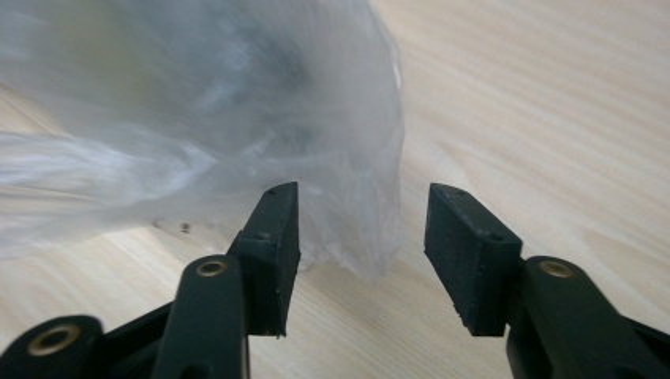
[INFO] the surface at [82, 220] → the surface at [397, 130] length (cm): 18.6
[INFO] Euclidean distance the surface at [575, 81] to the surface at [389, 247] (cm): 14.8
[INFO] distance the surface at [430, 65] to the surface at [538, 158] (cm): 8.2
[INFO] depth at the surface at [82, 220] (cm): 19.2
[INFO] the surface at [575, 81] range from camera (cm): 20.1
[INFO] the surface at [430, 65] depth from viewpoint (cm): 20.9
